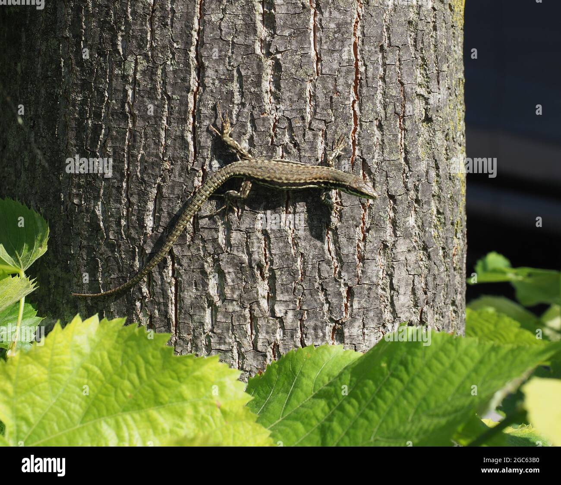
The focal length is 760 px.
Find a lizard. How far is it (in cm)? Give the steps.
Position in the image: (261, 176)
Opposite edges: (72, 293), (341, 149)
Size in pixels = sqrt((341 - 72)^2 + (293 - 149)^2) = 305 px
Physical size ≈ 13.5 cm
Distance from the camera = focal length * physical size / size in pixels = 760 * 13.5 / 305 = 33.6 cm
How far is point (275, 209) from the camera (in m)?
0.345
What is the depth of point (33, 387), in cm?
23.2
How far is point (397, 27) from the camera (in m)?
0.340
